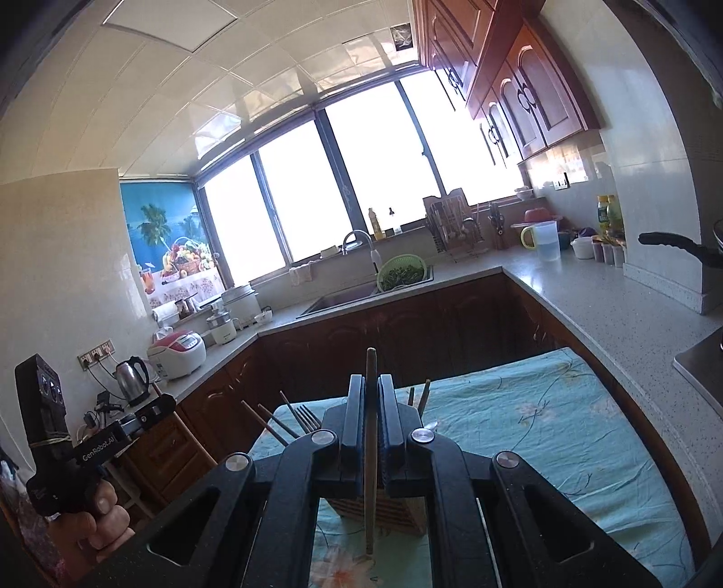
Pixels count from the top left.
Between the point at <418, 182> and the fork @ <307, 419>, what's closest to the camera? Between the point at <418, 182> and the fork @ <307, 419>, the one that comes first in depth is the fork @ <307, 419>.
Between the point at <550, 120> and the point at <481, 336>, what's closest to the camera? Between the point at <550, 120> and the point at <481, 336>, the one that comes first in depth is the point at <550, 120>.
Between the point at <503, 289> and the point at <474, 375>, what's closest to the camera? Between the point at <503, 289> and the point at <474, 375>, the one that comes first in depth is the point at <474, 375>.
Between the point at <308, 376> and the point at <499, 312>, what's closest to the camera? Between the point at <308, 376> and the point at <499, 312>, the one that comes first in depth is the point at <499, 312>.
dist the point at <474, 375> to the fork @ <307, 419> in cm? The straight-line distance between the point at <474, 375> and the fork @ <307, 419> is 35.2cm.
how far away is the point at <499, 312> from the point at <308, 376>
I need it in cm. The distance of the point at <308, 376> from the point at <499, 312> is about 107.8cm.
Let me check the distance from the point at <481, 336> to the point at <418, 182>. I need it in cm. The estimated distance from the point at <418, 182> to the point at <481, 336> is 111.5cm.
